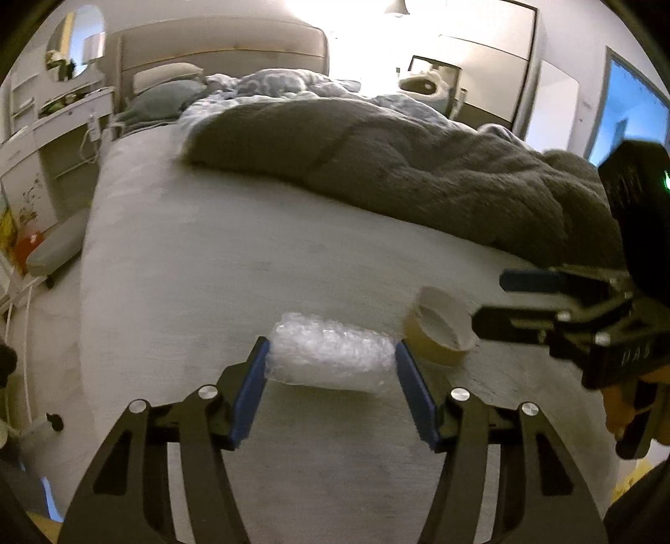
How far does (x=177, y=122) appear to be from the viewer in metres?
0.513

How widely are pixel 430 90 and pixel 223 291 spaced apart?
1.931 meters

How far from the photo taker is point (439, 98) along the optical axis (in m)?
1.301

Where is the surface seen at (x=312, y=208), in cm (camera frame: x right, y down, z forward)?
(-2.1, -7.2, 26.5)

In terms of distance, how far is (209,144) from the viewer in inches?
10.81

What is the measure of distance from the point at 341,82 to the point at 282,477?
179.3cm

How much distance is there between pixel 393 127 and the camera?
0.899ft

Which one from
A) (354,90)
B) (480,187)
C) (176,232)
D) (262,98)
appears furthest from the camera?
(354,90)

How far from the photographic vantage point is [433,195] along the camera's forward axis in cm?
25.0

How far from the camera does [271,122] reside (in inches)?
9.80

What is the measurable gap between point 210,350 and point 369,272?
0.428 ft

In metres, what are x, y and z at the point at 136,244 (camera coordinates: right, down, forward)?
(-0.195, -0.033, 0.199)

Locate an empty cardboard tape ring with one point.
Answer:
(440,330)

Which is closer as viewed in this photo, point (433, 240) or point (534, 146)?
point (433, 240)

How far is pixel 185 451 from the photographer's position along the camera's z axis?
4.5 cm

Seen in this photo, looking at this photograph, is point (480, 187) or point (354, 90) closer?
point (480, 187)

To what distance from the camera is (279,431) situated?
0.364 feet

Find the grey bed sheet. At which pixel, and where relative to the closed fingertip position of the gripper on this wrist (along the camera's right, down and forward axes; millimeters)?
(235, 268), offset (-76, -42, 59)

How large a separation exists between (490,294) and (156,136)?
799mm
